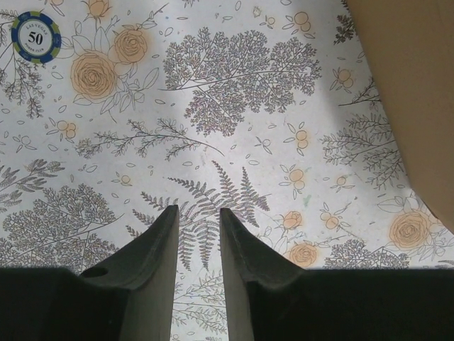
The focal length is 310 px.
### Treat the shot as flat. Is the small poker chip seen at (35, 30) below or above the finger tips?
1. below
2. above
2.

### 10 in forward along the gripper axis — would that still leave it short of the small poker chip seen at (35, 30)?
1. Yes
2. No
2.

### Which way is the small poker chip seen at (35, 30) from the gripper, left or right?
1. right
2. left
2.

